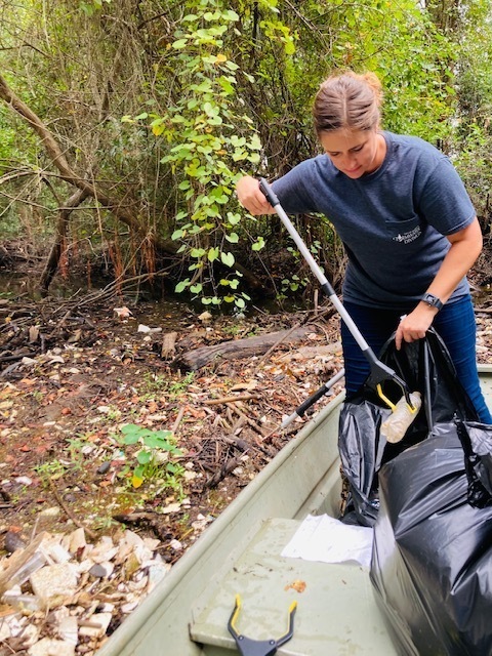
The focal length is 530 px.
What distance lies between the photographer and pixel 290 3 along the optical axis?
4805mm

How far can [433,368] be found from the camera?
72.4 inches

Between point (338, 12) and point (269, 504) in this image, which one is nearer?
point (269, 504)

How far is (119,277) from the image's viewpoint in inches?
261

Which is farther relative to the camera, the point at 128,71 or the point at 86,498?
the point at 128,71

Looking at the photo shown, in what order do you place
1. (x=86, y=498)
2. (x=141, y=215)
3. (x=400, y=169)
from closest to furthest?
1. (x=400, y=169)
2. (x=86, y=498)
3. (x=141, y=215)

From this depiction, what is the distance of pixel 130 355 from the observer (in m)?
4.69

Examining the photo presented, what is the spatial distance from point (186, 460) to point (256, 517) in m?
1.10

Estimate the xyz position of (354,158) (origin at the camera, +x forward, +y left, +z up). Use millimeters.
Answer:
(1630, -335, 526)

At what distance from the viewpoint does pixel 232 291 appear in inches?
299

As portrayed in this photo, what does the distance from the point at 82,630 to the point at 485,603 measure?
1.43 meters

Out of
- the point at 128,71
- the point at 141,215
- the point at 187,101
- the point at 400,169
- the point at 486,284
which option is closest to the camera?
the point at 400,169

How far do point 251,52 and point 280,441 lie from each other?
392 cm

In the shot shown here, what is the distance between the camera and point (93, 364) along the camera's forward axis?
14.7 ft

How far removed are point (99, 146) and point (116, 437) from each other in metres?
3.79

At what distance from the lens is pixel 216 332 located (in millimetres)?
5656

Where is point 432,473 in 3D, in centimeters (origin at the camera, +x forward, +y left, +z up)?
(128, -45, -35)

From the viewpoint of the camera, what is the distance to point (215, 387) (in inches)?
153

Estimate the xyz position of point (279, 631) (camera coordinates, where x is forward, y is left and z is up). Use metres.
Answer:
(1.41, -0.09, -0.82)

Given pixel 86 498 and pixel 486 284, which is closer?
pixel 86 498

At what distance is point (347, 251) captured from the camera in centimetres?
204

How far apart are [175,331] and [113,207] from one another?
1583 millimetres

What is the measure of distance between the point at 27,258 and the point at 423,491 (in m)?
9.85
